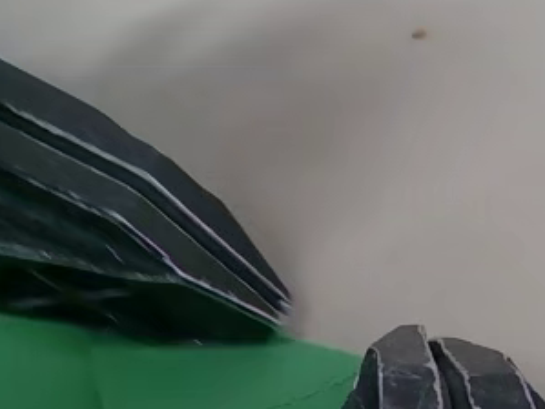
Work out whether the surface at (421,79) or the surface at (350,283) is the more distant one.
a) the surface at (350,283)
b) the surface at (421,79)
b)

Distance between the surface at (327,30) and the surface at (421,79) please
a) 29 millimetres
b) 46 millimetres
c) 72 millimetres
a)

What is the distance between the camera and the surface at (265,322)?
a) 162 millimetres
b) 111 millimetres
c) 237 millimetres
b)

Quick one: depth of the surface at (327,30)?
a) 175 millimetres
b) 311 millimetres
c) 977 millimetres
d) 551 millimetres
a)

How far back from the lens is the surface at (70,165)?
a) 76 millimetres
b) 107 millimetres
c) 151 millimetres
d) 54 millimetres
b)

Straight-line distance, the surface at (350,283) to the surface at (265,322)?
18 millimetres

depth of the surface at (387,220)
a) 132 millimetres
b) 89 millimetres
a)

